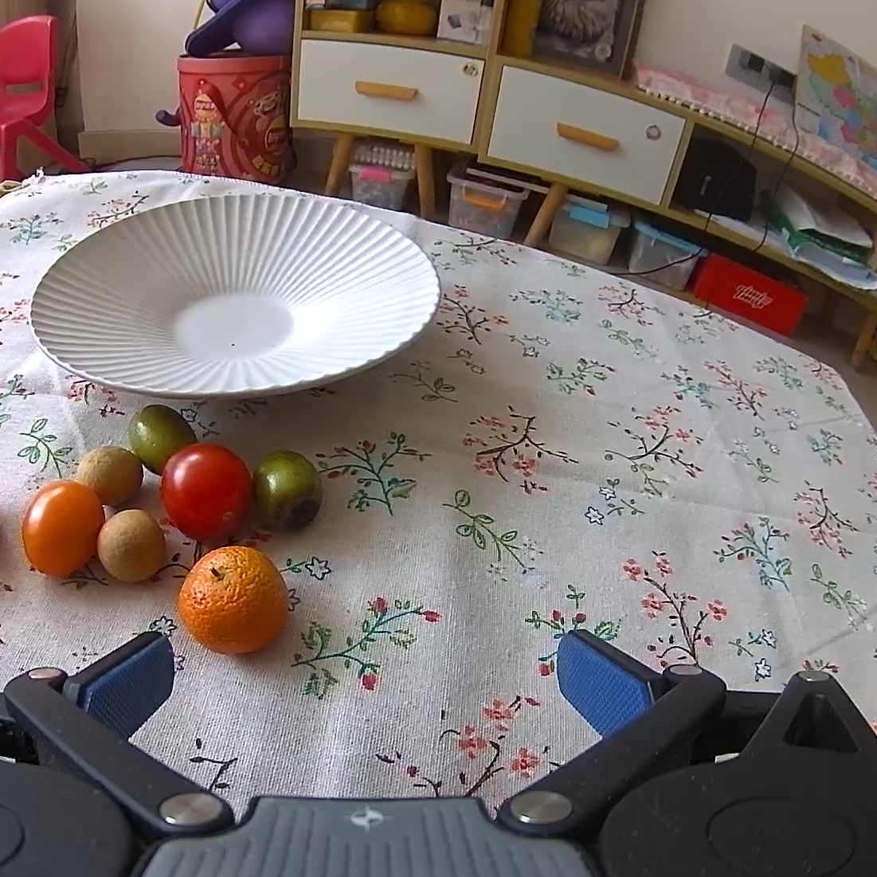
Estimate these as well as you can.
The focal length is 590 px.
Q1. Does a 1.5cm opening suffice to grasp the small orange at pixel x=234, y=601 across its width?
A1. nope

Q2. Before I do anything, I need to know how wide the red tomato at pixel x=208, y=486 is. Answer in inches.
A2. 1.3in

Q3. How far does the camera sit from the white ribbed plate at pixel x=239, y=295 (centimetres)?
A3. 32.6cm

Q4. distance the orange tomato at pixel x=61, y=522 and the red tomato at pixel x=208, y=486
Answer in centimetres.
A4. 5.7cm

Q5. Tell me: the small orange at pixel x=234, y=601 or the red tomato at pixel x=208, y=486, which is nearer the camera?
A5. the small orange

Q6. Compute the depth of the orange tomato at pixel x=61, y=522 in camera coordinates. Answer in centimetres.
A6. 19.5cm

